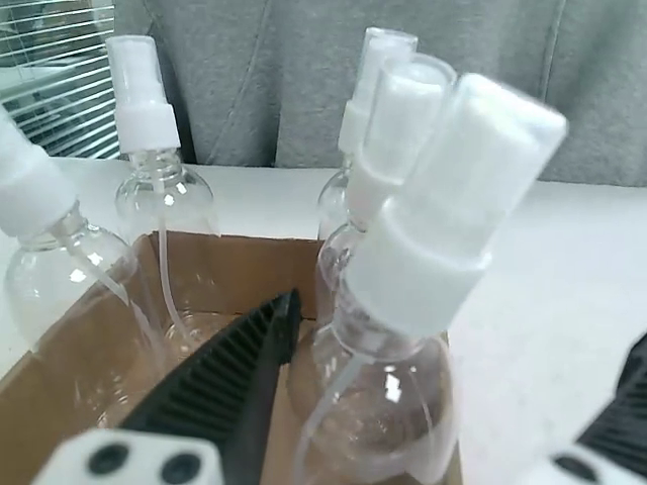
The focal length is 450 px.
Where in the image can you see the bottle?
[389, 394]

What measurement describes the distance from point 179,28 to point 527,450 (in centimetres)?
42.5

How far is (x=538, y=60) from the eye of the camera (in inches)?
14.49

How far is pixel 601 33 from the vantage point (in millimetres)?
345

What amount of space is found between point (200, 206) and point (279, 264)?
5.4cm

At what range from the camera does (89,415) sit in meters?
0.21

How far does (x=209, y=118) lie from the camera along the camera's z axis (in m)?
0.46

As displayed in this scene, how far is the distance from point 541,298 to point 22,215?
0.28 m

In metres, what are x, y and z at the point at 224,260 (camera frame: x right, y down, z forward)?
(-0.059, 0.010, 0.255)

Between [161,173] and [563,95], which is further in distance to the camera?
[563,95]

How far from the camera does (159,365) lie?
23.8cm

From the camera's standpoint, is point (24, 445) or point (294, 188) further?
point (294, 188)

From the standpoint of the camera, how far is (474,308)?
0.952 ft

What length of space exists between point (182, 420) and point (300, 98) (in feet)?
1.22

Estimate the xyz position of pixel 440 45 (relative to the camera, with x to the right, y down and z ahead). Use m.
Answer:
(0.089, -0.160, 0.372)

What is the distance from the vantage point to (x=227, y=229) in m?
0.37

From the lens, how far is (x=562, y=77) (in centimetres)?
36.9

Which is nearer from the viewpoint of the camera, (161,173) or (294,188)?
(161,173)
